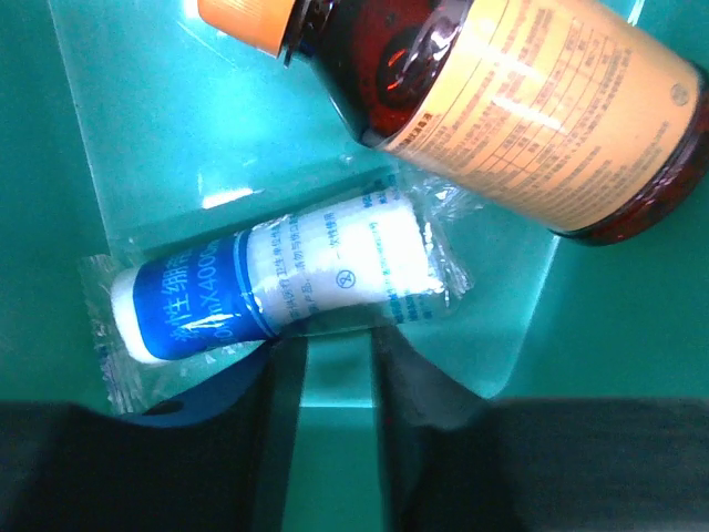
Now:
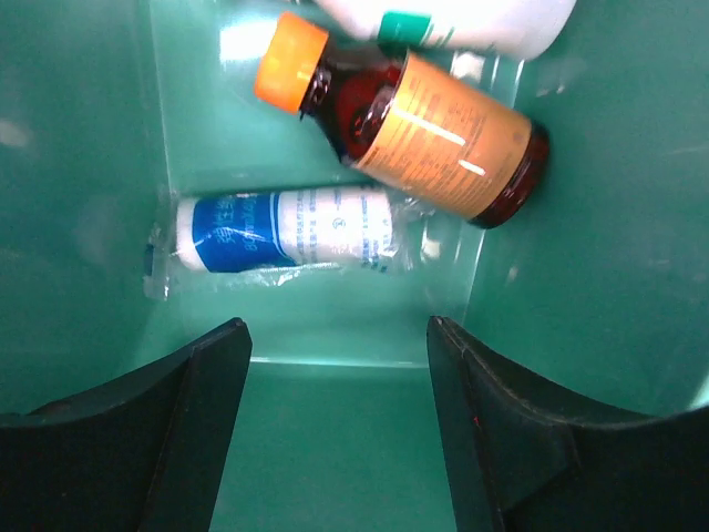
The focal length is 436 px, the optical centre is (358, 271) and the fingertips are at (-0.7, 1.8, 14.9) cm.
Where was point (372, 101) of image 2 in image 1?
[423, 25]
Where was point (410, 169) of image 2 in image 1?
[484, 153]
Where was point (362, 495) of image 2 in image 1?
out of view
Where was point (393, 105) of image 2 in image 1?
[464, 34]
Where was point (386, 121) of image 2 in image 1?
[448, 64]
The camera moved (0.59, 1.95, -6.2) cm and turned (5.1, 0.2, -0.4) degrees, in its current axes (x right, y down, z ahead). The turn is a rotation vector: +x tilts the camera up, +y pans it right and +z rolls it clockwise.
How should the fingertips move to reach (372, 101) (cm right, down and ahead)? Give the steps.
Same point in image 1: (423, 25)
Lens distortion: small
Corrected for the turn = (423, 25) rotated by (-5.1, -0.2, 0.4) degrees = (420, 74)
Shift in x = 420 - 372 = 48 px
Pixels from centre = 420 - 358 = 62 px
Depth = (focal length * move right - pixels from centre * move ahead) / shift = (436 * 0.59 - 62 * (-6.2)) / 48 = (257.24 - (-384.4)) / 48 = 641.64 / 48 = 13.4 cm
Right of the camera = (x - centre x) * depth / focal length = (372 - 358) * 13.4 / 436 = 0.4 cm
Down from the camera = (y - centre y) * depth / focal length = (101 - 271) * 13.4 / 436 = -5.2 cm
Offset = (right, down, depth) - fingertips = (0.4, -5.2, 13.4) - (-0.7, 1.8, 14.9) = (1.1, -7.0, -1.5) cm
Is that point where the fingertips would close? no
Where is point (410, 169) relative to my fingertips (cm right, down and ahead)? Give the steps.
Same point in image 1: (484, 153)
Lens distortion: small
Corrected for the turn = (484, 153) rotated by (-5.1, -0.2, 0.4) degrees = (481, 195)
Shift in x = 481 - 410 = 71 px
Pixels from centre = 481 - 358 = 123 px
Depth = (focal length * move right - pixels from centre * move ahead) / shift = (436 * 0.59 - 123 * (-6.2)) / 71 = (257.24 - (-762.6)) / 71 = 1019.84 / 71 = 14.4 cm
Right of the camera = (x - centre x) * depth / focal length = (410 - 358) * 14.4 / 436 = 1.7 cm
Down from the camera = (y - centre y) * depth / focal length = (169 - 271) * 14.4 / 436 = -3.4 cm
Offset = (right, down, depth) - fingertips = (1.7, -3.4, 14.4) - (-0.7, 1.8, 14.9) = (2.4, -5.2, -0.5) cm
Is that point where the fingertips would close? no
